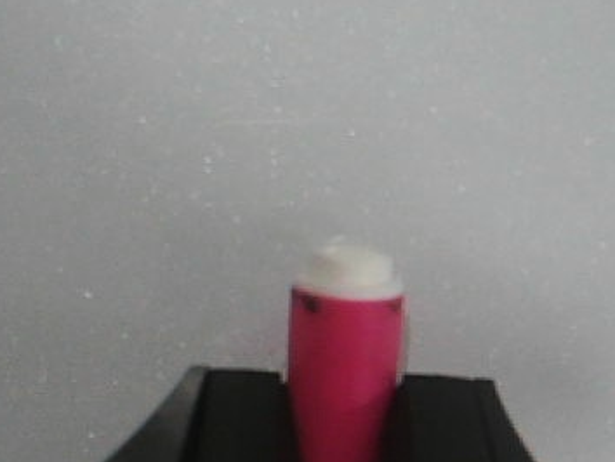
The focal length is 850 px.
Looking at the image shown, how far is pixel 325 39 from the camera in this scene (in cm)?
12.6

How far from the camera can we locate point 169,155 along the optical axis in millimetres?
128

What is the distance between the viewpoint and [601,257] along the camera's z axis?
0.126 metres

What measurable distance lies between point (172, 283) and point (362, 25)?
0.157 feet

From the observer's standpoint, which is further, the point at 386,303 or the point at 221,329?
the point at 221,329

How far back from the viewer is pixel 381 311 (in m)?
0.108

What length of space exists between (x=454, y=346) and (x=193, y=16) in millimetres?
63

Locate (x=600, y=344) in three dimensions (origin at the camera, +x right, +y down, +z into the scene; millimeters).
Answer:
(44, 17, 127)

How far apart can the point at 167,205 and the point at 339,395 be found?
40 mm

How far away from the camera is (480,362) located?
12.8cm

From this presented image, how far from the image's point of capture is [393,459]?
0.105 meters

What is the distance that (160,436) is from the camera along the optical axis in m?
0.098

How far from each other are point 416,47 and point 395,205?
0.023m

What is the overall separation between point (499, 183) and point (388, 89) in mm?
22

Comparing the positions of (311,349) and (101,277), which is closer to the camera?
(311,349)

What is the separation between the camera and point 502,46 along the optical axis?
125 millimetres

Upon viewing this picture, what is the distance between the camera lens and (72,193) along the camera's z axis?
0.129m

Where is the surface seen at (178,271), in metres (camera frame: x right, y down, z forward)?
(-0.020, 0.006, 0.129)

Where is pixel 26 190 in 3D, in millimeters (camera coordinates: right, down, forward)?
(-42, -6, 130)
